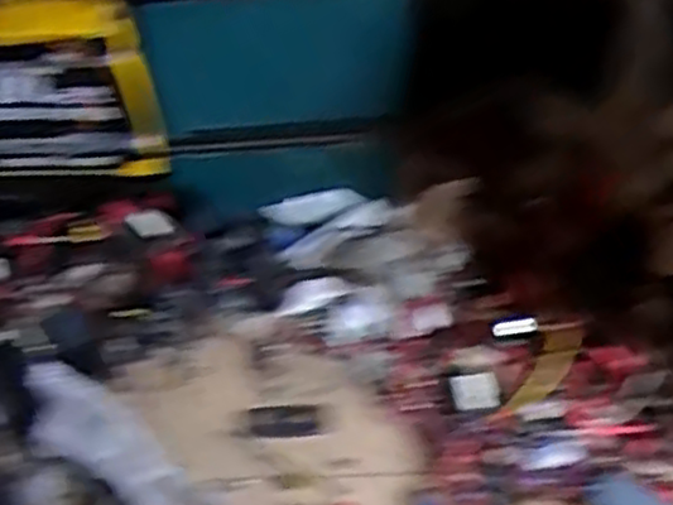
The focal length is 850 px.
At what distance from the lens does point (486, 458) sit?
0.74 m

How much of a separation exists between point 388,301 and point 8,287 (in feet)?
1.27

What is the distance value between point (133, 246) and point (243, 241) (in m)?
0.11

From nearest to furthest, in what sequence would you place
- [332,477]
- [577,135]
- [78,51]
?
[78,51] → [332,477] → [577,135]

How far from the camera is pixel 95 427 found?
0.73 meters

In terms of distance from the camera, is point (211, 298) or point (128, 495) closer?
point (128, 495)

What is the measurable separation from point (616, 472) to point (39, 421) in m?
0.50

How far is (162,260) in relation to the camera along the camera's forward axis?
0.83 metres

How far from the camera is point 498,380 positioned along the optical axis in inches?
30.46

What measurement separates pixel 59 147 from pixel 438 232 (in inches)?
14.67

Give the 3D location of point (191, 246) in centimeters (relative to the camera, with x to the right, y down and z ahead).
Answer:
(-14.2, -0.6, 83.0)

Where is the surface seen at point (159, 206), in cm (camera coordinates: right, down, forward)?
(-17.6, -4.6, 84.1)

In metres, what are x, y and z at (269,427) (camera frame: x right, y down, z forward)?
(-0.062, 0.162, 0.788)

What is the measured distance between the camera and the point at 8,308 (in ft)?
2.77

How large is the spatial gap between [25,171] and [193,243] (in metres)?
0.17

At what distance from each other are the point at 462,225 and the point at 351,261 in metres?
0.12

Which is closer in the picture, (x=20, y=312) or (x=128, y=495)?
(x=128, y=495)

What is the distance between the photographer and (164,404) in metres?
0.80

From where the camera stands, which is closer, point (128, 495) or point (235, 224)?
point (128, 495)

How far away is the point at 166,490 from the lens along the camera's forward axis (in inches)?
28.18

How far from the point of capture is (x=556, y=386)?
2.484ft

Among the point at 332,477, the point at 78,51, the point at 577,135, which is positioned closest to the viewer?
the point at 78,51

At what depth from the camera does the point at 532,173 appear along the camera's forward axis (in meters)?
0.84
